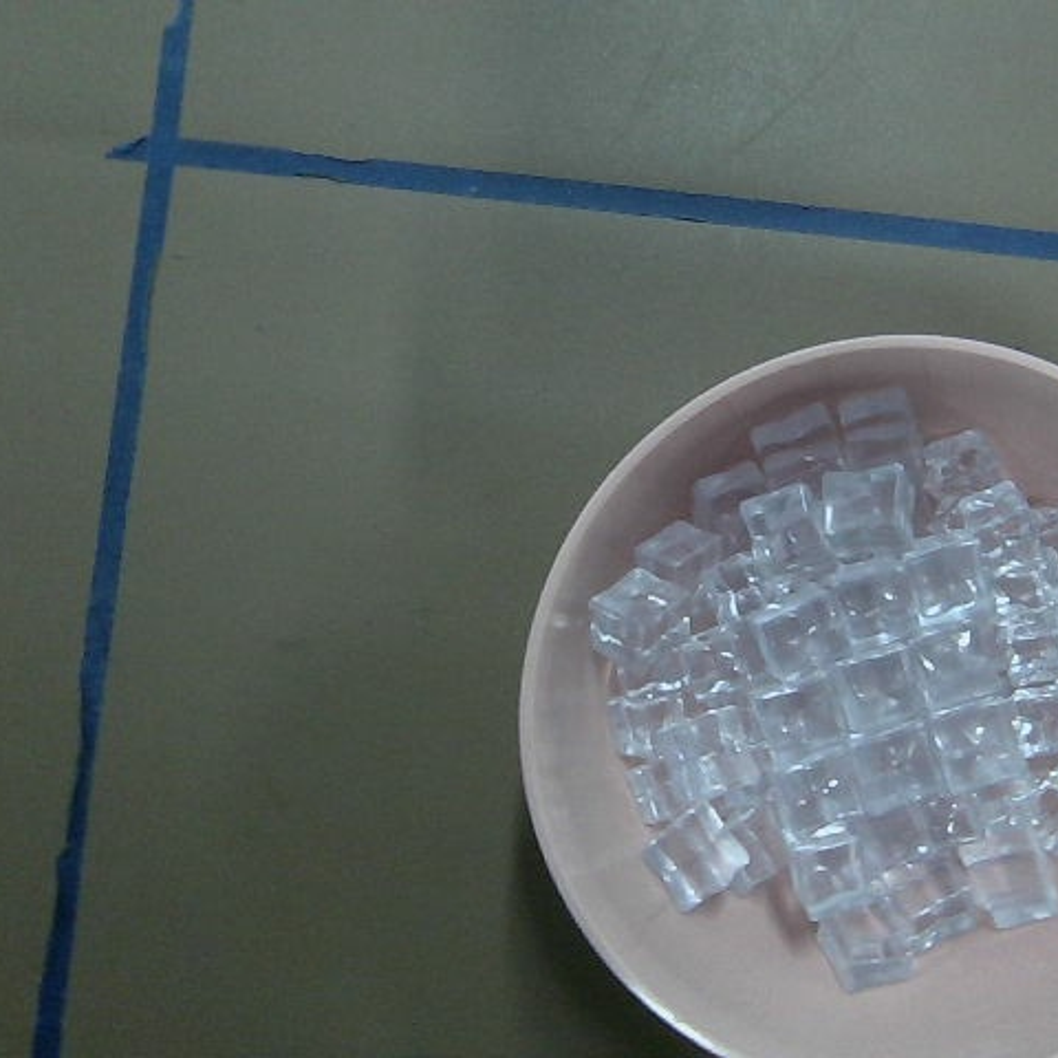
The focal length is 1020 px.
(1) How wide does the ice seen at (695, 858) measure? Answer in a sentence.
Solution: The width of the ice seen at (695, 858) is 24 millimeters.
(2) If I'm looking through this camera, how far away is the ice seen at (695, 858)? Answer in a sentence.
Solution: The ice seen at (695, 858) has a depth from the camera of 319 millimeters.
